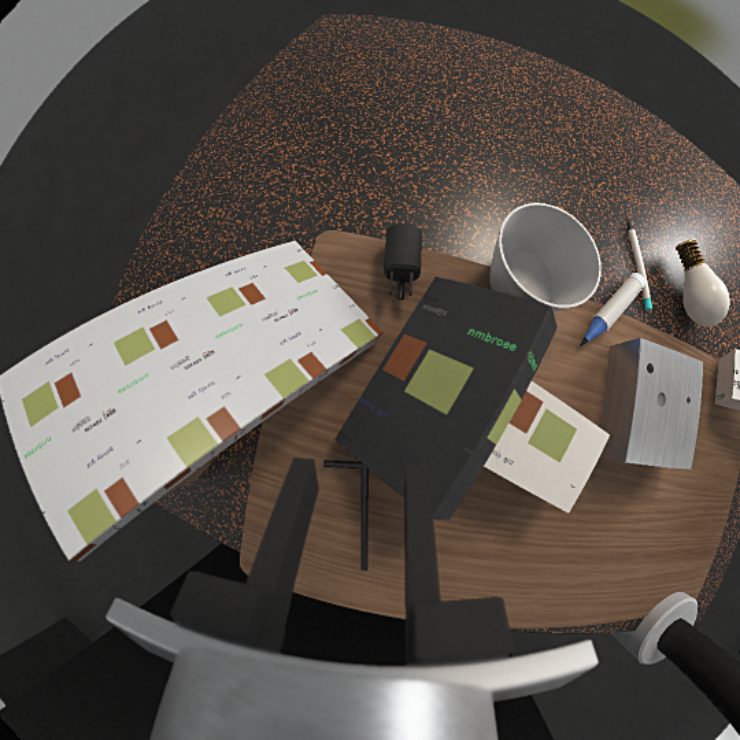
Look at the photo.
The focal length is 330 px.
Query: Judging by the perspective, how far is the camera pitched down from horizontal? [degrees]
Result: 83 degrees
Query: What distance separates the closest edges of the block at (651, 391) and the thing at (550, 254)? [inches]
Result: 2 inches
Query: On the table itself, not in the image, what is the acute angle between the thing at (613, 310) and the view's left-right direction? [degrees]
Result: 39 degrees
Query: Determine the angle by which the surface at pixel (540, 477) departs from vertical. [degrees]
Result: 90 degrees
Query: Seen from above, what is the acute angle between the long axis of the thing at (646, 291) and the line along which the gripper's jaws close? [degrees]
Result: 87 degrees
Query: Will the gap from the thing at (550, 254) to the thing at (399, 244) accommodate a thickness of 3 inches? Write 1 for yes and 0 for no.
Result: 0
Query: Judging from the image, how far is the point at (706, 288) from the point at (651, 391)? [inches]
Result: 5 inches
